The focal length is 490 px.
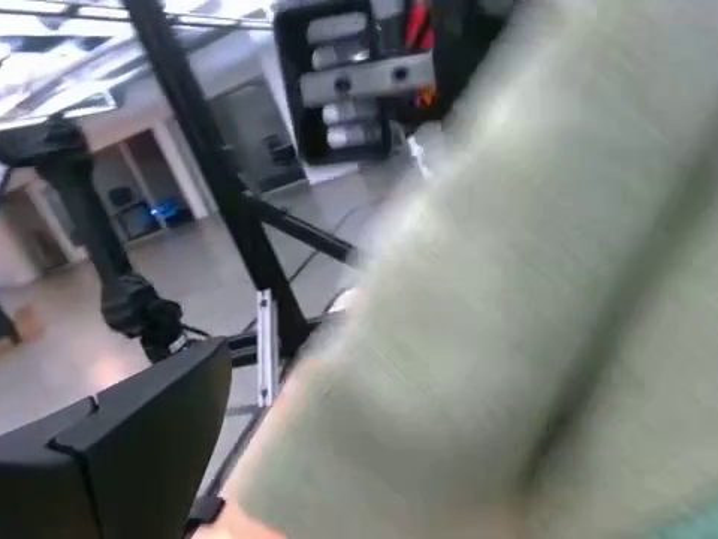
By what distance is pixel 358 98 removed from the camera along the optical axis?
0.600 feet

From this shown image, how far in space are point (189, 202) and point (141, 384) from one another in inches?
203.94

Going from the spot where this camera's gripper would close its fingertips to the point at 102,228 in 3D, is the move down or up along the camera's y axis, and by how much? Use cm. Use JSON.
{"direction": "up", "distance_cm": 7.7}

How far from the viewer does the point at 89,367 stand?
3098mm

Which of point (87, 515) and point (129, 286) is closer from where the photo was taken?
point (87, 515)

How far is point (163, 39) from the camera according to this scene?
1.754 ft

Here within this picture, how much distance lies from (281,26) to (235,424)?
49.5 cm

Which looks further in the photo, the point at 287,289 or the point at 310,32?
the point at 287,289

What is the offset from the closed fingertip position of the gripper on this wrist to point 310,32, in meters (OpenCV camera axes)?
(-0.028, -0.105, 0.066)

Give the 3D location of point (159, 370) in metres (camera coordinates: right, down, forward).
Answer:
(-0.035, 0.018, 0.085)

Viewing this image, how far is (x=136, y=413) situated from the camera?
6.9cm

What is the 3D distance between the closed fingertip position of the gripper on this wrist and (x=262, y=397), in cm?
51.9

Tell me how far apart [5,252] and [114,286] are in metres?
4.475

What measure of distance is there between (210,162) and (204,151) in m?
0.014

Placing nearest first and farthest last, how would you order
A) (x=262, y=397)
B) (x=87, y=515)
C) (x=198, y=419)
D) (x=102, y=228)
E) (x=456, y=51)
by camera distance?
(x=87, y=515) → (x=198, y=419) → (x=456, y=51) → (x=262, y=397) → (x=102, y=228)

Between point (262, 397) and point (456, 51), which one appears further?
point (262, 397)

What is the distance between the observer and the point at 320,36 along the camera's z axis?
176 mm

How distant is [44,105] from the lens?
14.744 feet

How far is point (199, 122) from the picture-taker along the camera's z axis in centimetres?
56.6

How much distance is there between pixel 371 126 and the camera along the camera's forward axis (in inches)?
7.61

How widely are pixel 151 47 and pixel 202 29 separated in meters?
4.747

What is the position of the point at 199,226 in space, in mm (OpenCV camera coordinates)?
(-1711, -457, 5200)

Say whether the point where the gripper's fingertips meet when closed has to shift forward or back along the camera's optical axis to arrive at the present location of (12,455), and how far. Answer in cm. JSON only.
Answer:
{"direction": "back", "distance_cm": 5.3}

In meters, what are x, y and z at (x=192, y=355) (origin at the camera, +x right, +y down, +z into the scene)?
(-0.032, 0.016, 0.092)

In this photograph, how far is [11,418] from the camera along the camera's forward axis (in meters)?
2.791

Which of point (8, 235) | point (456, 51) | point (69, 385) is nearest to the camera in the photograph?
point (456, 51)

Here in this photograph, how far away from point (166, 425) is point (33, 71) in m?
5.557
